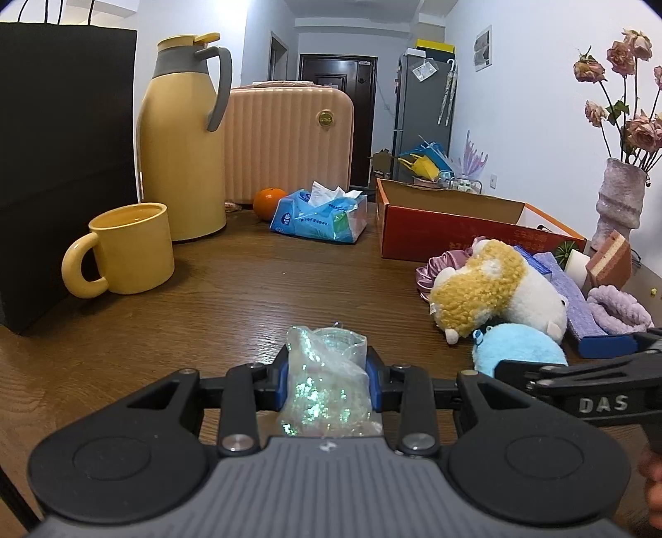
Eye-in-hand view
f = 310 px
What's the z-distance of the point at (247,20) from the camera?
79.6 inches

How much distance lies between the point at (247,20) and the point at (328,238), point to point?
112.9 inches

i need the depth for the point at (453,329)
9.5 inches

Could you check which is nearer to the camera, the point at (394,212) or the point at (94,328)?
The point at (94,328)

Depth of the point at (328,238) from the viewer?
17.1 inches

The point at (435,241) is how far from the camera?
15.0 inches

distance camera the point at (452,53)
93.7 inches

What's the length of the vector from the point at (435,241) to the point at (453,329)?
6.6 inches

